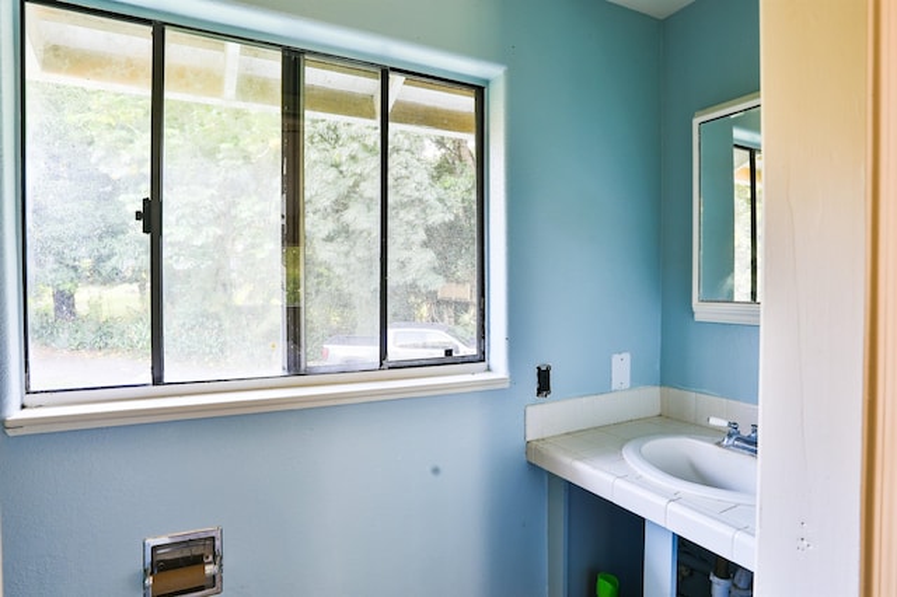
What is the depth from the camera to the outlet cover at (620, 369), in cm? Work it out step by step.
Edge pixels: (620, 352), (620, 390)
Actual size across the line of sight ≈ 14.1 cm
Apparent size = 390 - 352 = 38 px
Focal length ≈ 500 px
Depth = focal length * actual size / apparent size = 500 * 14.1 / 38 = 185.5 cm
